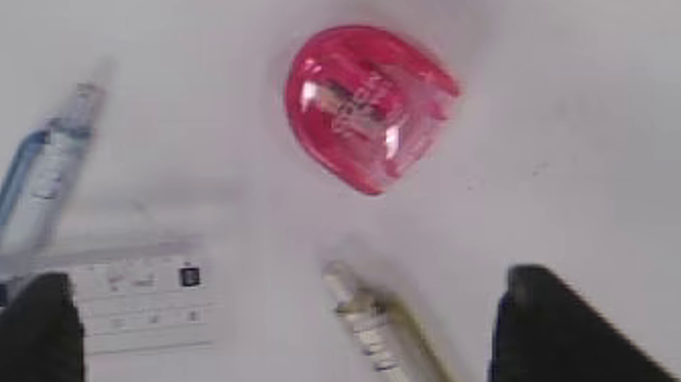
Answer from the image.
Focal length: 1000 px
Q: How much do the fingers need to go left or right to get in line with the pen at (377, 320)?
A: Right 2.7 centimetres
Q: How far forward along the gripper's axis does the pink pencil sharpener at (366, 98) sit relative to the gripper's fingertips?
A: 12.1 centimetres
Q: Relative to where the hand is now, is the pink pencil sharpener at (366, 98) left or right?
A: Right
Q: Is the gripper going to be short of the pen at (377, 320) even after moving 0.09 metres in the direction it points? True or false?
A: True
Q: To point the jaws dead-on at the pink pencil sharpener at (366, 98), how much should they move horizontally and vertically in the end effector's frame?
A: Right 2.3 centimetres / down 3.0 centimetres
